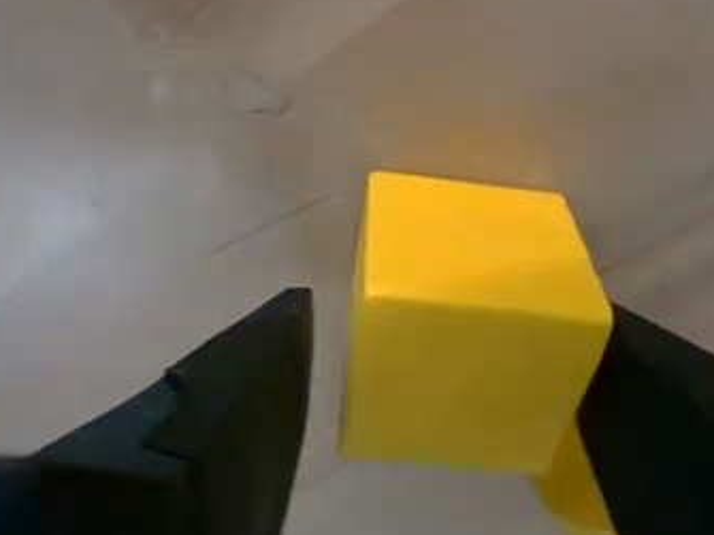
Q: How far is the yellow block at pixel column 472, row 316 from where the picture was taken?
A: 8.0 centimetres
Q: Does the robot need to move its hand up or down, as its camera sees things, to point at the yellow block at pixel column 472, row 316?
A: up
